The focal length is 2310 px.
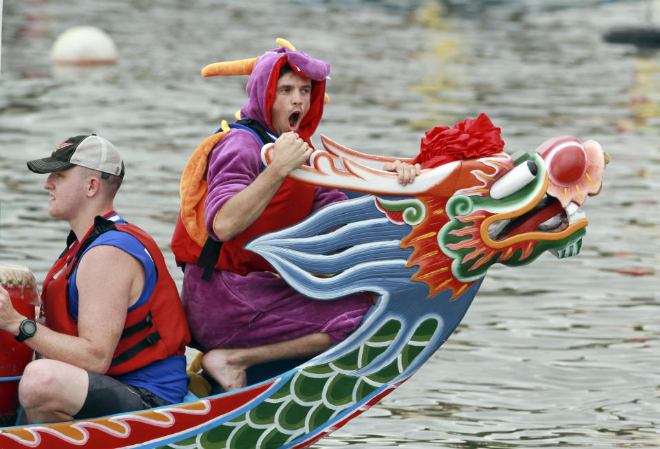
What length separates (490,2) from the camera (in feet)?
231

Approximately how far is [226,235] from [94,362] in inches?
27.2

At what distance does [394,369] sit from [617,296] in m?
8.77

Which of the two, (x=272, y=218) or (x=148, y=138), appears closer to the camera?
(x=272, y=218)

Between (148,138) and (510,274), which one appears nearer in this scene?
(510,274)

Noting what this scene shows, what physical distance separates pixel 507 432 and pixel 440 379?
78.4 inches

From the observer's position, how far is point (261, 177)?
8.55 meters

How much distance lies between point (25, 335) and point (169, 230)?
12.5 m

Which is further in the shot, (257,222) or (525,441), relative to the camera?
(525,441)

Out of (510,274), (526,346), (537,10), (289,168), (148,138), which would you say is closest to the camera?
(289,168)

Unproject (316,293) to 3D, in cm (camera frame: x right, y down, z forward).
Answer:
(-5, 27, 910)

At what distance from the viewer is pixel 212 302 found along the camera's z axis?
937cm

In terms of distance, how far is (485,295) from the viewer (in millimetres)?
18266

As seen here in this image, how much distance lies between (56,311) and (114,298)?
0.43 meters

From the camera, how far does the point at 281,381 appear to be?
357 inches

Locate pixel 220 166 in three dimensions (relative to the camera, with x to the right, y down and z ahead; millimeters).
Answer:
(-423, -226, 8922)

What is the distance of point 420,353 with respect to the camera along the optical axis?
31.0 feet

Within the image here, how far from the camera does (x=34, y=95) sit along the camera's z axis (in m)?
35.3

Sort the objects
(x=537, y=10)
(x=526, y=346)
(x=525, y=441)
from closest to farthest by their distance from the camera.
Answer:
1. (x=525, y=441)
2. (x=526, y=346)
3. (x=537, y=10)

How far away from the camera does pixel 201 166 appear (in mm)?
9164

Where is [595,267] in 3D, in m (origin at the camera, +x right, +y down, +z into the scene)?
(2.27, 0.36, 19.72)

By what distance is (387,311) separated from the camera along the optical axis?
921 cm

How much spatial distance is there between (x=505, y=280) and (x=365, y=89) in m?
20.2
